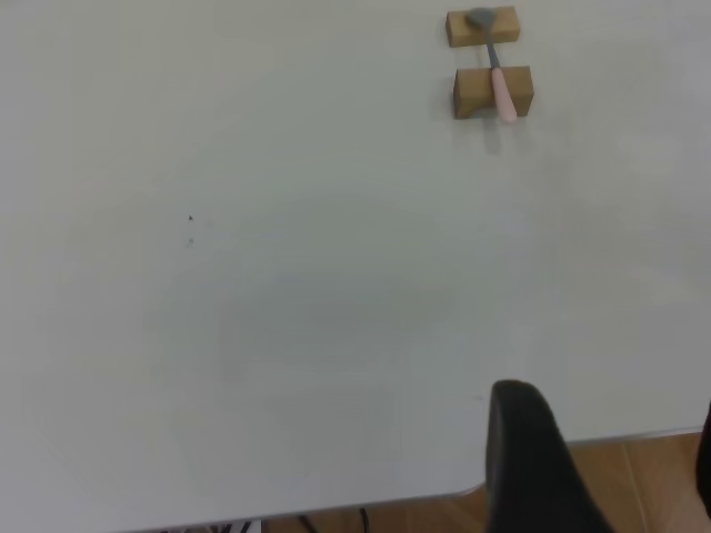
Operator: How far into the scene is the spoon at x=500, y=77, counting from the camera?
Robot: 56.5 cm.
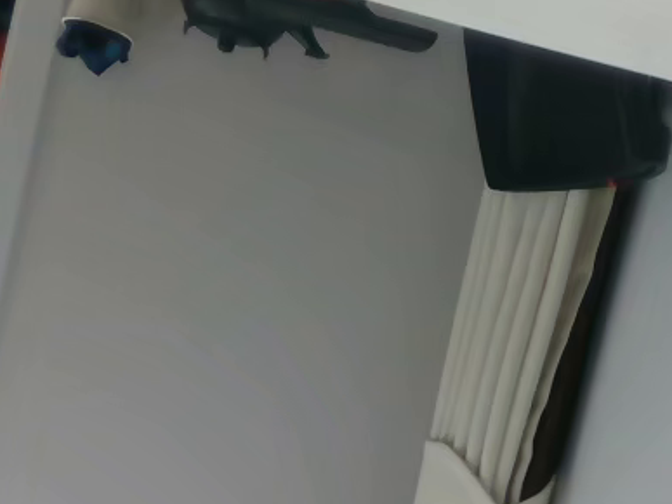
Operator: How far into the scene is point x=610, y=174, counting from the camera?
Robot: 99.3 cm.
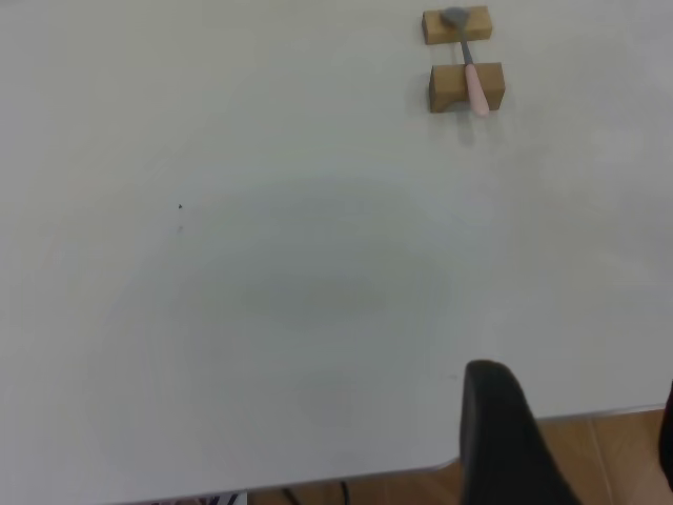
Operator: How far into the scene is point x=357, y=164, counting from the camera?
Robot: 57.3 cm.
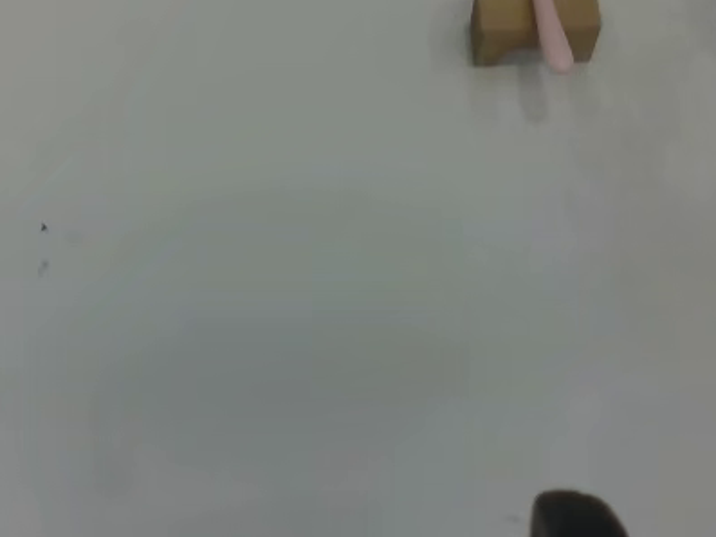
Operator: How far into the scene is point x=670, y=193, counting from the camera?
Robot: 56.5 cm.
